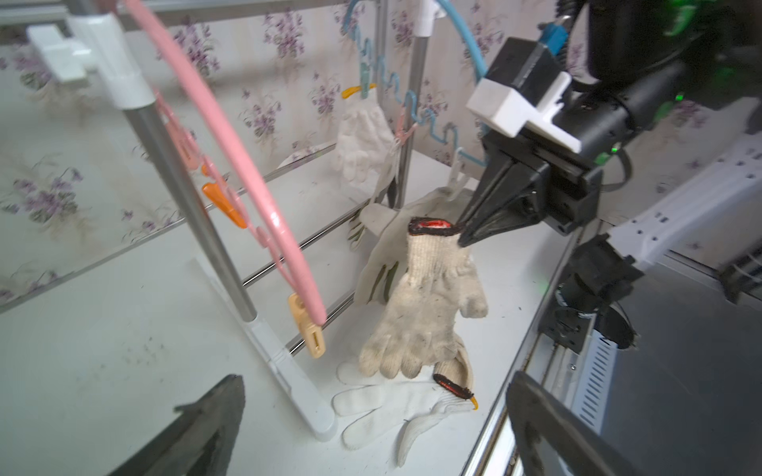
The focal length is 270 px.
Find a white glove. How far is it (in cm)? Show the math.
Pixel: (366, 139)
Edges: (356, 183), (375, 92)
Size in pixels = sqrt((375 - 356)**2 + (183 - 92)**2) = 93 px
Real size ~ 20.2 cm
Distance = focal length * real size / size in pixels = 270 * 20.2 / 93 = 58.6 cm
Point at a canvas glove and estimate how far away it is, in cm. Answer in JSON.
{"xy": [411, 341], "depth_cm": 31.3}
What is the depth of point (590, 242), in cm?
45.2
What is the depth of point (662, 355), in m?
0.47
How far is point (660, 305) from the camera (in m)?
0.54
